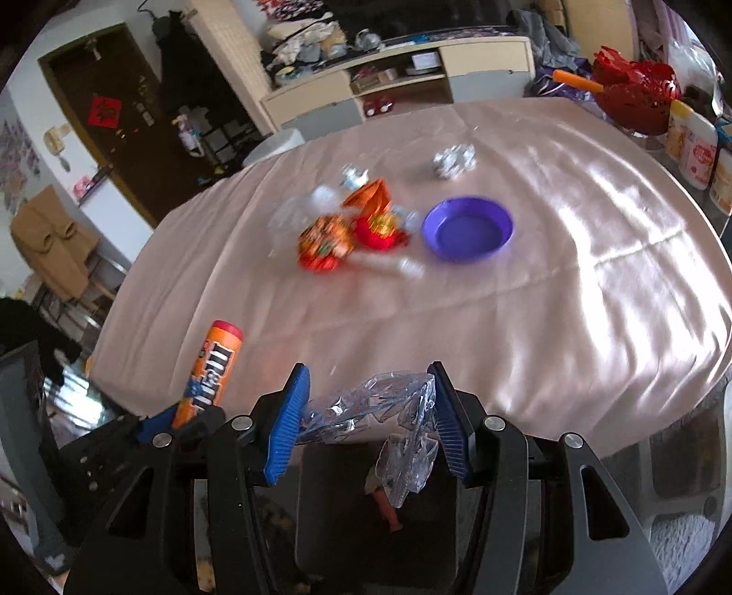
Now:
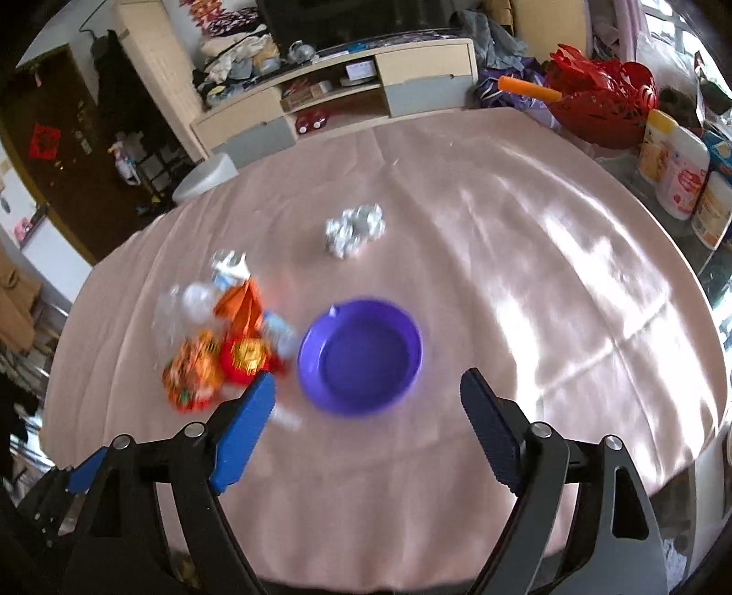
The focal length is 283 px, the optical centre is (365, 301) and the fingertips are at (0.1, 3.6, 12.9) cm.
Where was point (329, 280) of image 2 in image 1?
[436, 192]
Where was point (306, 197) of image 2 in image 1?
[404, 147]
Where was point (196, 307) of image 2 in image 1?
[325, 201]
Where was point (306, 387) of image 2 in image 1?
[428, 247]
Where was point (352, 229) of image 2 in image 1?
[455, 157]
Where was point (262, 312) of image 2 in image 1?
[390, 202]
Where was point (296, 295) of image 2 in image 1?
[410, 200]
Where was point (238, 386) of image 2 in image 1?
[366, 252]
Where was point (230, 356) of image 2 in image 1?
[367, 224]
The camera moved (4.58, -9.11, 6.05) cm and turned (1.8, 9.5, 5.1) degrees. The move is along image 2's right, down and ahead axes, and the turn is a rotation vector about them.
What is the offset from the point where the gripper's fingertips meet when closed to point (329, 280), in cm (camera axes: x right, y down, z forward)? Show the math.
Match in image 1: (436, 192)
Lens distortion: too large to triangulate
Depth by eye ~ 22.0 cm
Right of the camera = (x - centre x) * depth / focal length = (329 - 365) * 22.0 / 283 = -2.8 cm
Down from the camera = (y - centre y) * depth / focal length = (280 - 301) * 22.0 / 283 = -1.6 cm
From the fingertips = (right, down, depth) - fingertips = (-2.8, -1.6, 22.0) - (0.1, 3.6, 12.9) = (-2.9, -5.2, 9.1) cm
Between the fingers? no
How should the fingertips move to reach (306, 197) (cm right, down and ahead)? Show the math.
Match in image 1: (404, 147)
Lens distortion: too large to triangulate
Depth by eye ~ 30.5 cm
Right of the camera ~ -6.8 cm
Down from the camera ~ -11.9 cm
From the fingertips = (right, down, depth) - fingertips = (-6.8, -11.9, 30.5) - (0.1, 3.6, 12.9) = (-6.9, -15.5, 17.6) cm
Between the fingers? no
